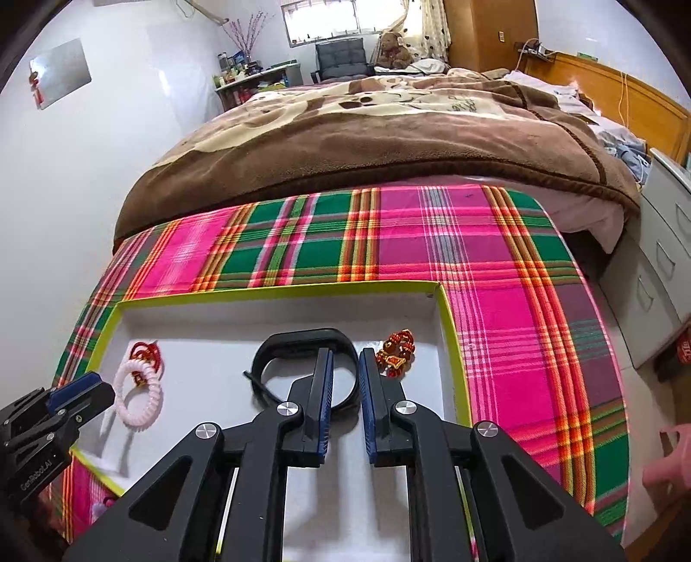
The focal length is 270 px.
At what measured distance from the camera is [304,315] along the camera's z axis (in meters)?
0.167

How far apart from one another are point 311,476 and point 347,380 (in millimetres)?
60

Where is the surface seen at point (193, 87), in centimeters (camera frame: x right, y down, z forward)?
(-125.8, -170.6, 146.9)

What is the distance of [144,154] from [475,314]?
1941 millimetres

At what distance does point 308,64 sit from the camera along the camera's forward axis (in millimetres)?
1853

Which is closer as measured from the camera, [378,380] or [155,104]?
[378,380]

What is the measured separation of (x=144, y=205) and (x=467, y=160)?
84.5 cm

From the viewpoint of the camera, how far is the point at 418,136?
0.513 meters

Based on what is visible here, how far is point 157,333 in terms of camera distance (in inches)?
7.62

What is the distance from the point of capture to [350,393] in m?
0.142

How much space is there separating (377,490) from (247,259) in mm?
211

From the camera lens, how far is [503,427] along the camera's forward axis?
0.113 m

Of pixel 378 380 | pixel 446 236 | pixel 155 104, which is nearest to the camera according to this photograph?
pixel 378 380

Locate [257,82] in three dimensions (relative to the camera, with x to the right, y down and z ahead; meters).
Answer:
(-0.810, -1.963, 1.844)

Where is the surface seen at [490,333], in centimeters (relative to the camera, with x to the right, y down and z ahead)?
(9.4, 2.8, 15.0)

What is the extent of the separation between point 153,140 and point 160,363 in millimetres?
1886

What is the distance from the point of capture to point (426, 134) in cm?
52.1

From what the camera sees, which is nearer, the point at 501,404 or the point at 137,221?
the point at 501,404

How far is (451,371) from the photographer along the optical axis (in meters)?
0.121

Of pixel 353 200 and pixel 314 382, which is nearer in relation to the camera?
pixel 314 382

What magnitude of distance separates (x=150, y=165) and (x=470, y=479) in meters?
1.981

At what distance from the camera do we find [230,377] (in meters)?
0.160

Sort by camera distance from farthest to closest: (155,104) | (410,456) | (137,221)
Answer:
(155,104)
(137,221)
(410,456)
